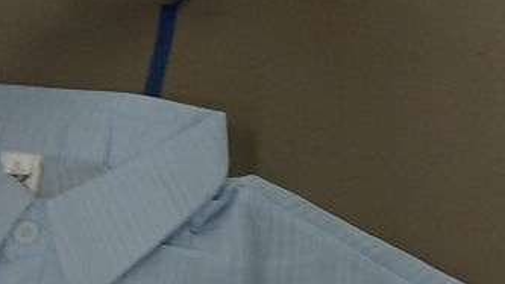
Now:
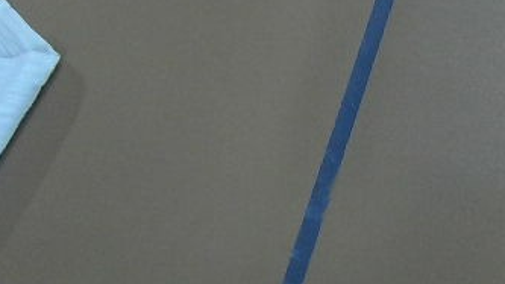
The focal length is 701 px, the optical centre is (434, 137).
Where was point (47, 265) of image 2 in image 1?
out of view
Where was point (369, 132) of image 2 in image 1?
out of view
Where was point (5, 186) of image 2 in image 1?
out of view
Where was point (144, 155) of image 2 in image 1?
out of view
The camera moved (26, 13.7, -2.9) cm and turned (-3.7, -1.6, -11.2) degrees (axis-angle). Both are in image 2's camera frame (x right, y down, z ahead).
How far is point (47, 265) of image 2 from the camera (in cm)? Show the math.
Match in image 1: out of view, so can't triangulate
Depth by eye ≈ 35.4 cm
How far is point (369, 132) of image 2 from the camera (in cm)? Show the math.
Match in image 1: out of view, so can't triangulate
Depth by eye ≈ 37.0 cm
